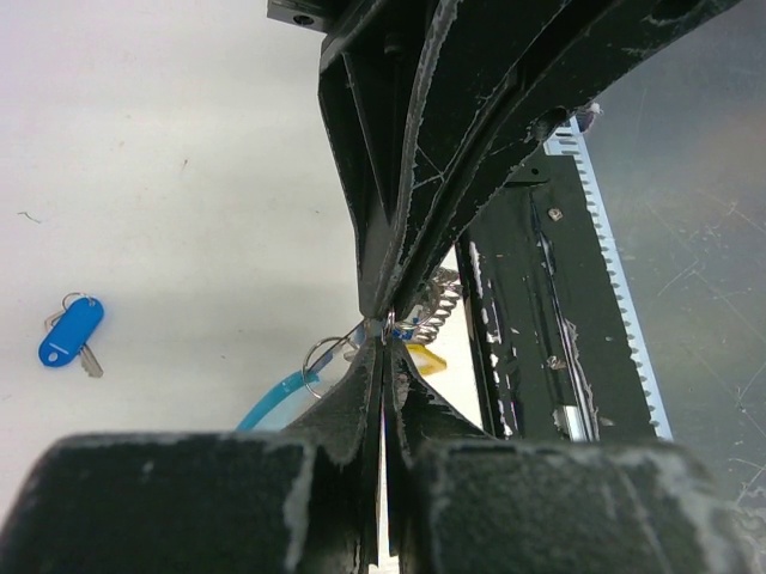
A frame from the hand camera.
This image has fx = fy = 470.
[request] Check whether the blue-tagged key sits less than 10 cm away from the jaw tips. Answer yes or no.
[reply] no
